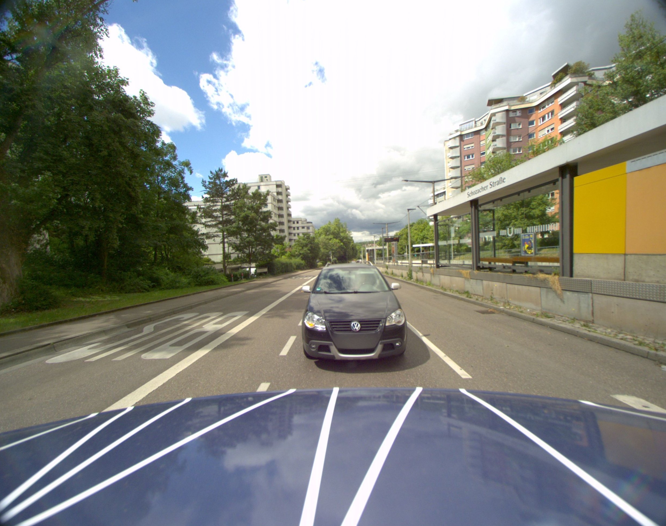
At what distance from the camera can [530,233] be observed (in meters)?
6.18

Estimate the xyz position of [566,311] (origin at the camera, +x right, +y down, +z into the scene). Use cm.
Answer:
(498, 104, 515)

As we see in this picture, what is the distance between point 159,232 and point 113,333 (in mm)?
11517

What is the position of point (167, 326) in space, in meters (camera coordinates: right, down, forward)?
(-4.72, 1.81, 7.11)

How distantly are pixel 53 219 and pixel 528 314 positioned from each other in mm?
16206

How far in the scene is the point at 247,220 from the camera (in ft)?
80.0

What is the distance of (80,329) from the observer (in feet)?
21.7

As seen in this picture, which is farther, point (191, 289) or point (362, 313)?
point (191, 289)

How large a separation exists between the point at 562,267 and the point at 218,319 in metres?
9.02

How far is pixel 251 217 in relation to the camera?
2319 centimetres

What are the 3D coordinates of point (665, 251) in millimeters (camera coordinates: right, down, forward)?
(4949, -169, 3585)

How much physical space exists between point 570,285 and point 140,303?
1388cm

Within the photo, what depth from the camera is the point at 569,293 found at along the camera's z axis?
5116 millimetres

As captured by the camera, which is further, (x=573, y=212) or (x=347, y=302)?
(x=573, y=212)

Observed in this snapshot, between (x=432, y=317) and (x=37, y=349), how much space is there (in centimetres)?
893

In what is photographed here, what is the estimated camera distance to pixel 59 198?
9.51 metres

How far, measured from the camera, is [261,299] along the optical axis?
11.5 m

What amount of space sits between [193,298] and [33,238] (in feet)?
18.2

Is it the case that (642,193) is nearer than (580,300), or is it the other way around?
(642,193)

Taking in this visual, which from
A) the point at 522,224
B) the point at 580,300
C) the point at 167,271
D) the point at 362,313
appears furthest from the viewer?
the point at 522,224

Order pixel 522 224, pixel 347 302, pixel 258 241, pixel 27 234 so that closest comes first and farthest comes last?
1. pixel 347 302
2. pixel 27 234
3. pixel 258 241
4. pixel 522 224

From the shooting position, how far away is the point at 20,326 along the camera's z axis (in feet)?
21.6

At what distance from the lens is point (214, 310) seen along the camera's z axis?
9.25 metres
